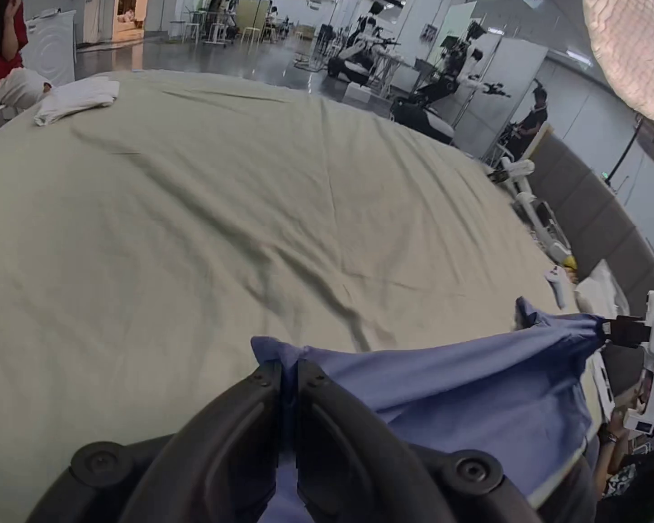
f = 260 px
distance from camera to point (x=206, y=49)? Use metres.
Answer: 3.086
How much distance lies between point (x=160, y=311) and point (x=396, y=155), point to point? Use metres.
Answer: 0.613
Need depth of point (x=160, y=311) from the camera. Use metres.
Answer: 0.193
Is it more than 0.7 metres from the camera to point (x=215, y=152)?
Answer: no
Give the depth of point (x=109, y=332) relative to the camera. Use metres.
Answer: 0.161
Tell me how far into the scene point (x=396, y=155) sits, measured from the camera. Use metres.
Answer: 0.606
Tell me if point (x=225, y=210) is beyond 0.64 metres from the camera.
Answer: no
